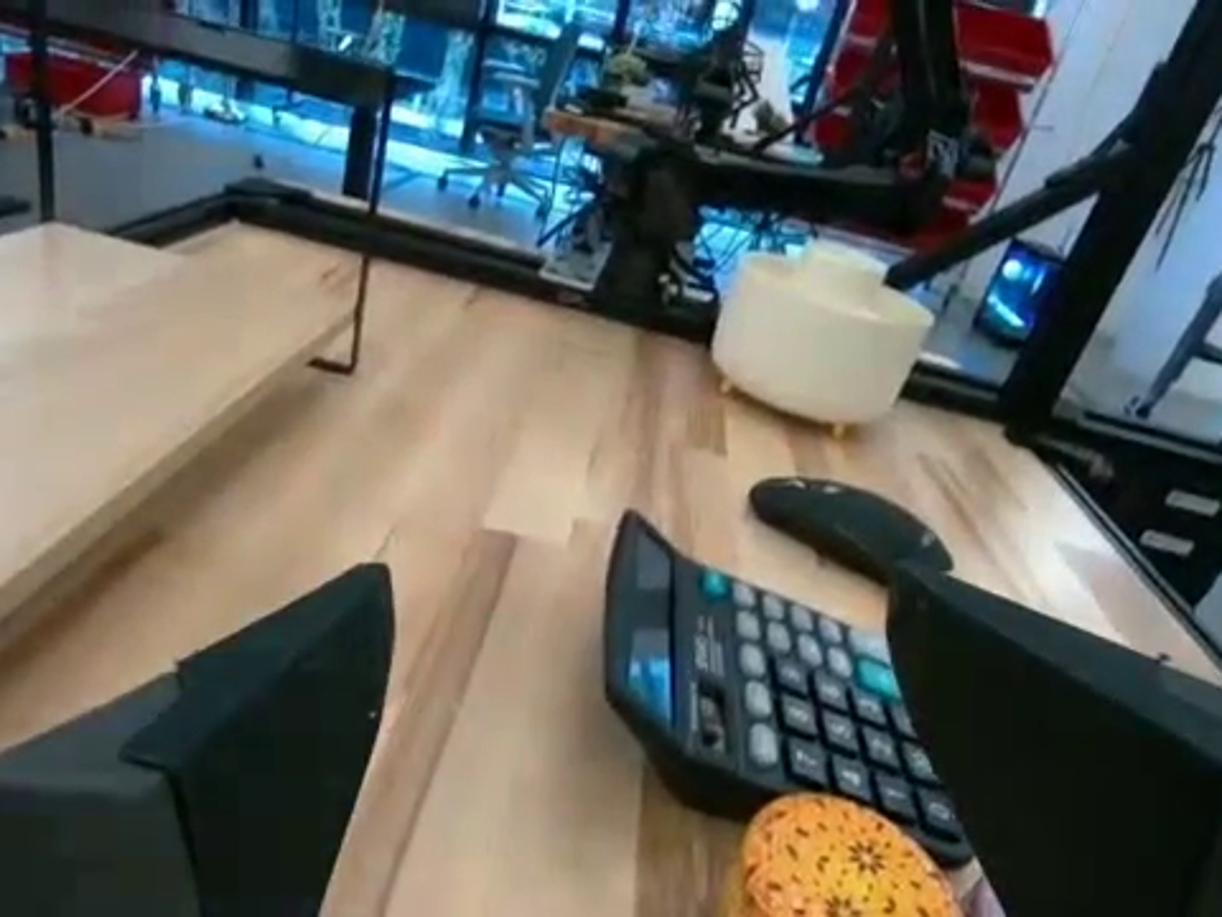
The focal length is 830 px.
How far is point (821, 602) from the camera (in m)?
0.44
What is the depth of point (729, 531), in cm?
48.5
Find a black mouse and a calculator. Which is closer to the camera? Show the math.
Black mouse: pixel (851, 523), depth ~ 48.9 cm
Calculator: pixel (754, 699), depth ~ 31.1 cm
Comparison: 31.1 < 48.9
Closer to the camera: calculator
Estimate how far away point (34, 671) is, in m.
0.28
